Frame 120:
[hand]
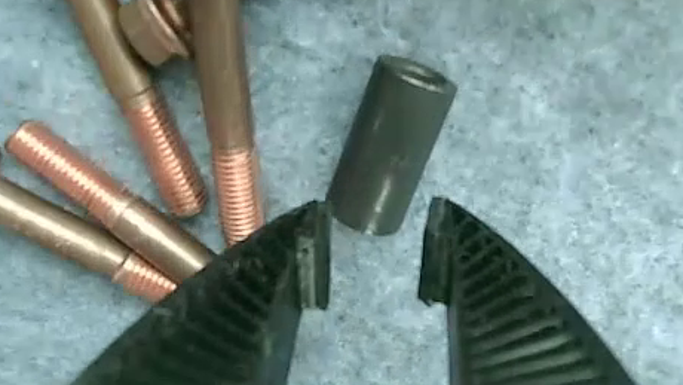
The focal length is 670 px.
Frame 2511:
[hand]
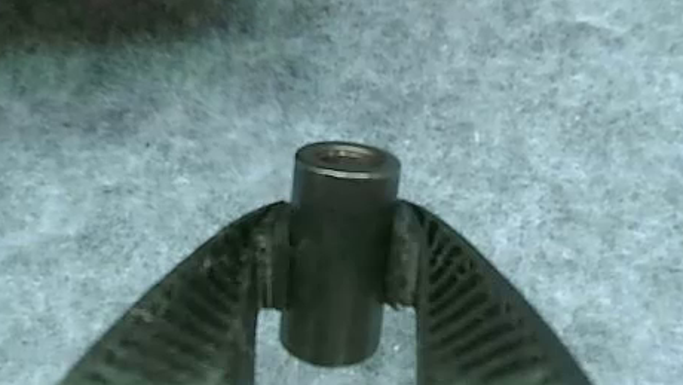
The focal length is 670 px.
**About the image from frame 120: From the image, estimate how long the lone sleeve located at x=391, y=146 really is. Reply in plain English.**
Based on the photo, the length of the lone sleeve located at x=391, y=146 is estimated at 1.4 inches.

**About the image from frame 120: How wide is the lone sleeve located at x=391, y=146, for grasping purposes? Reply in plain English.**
The lone sleeve located at x=391, y=146 is roughly 0.7 inches across.

